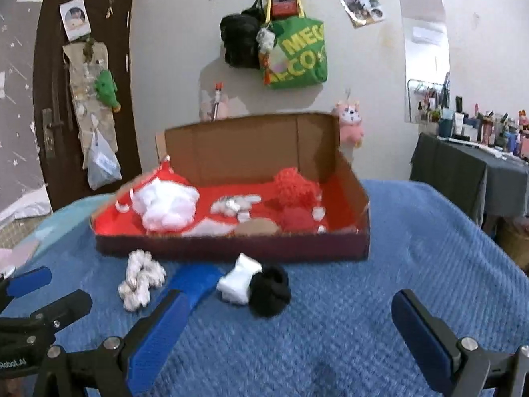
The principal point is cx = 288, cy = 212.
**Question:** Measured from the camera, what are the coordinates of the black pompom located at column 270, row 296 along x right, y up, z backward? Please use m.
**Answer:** (-0.016, -0.060, -0.190)

